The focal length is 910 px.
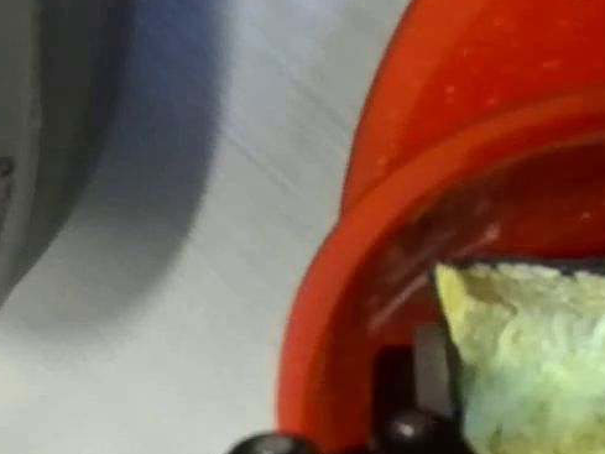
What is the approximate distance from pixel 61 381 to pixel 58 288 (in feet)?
0.144

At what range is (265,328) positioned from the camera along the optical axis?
258 mm

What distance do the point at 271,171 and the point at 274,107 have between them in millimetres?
18

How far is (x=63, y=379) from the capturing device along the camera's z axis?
0.348 m

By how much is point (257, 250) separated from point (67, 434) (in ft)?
0.521

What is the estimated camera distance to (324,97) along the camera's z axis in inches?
8.32

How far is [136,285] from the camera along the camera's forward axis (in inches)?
11.51

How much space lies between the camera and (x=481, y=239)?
161 millimetres

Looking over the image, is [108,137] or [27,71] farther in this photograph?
[108,137]

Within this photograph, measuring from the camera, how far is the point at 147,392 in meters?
0.312

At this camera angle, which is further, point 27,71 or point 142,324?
point 142,324

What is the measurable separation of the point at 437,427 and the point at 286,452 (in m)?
0.022

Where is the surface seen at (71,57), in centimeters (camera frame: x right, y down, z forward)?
(-4.8, -3.5, 19.9)

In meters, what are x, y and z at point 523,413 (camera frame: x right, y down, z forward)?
(0.038, 0.032, 0.151)

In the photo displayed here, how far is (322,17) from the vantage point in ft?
0.668

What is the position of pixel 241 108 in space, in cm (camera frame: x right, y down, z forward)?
(-1.5, -2.9, 23.1)

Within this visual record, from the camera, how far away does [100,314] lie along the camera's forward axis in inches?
12.36

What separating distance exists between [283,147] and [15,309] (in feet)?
0.555

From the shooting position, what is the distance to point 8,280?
0.756 ft

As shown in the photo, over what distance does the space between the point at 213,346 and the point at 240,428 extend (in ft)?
0.095
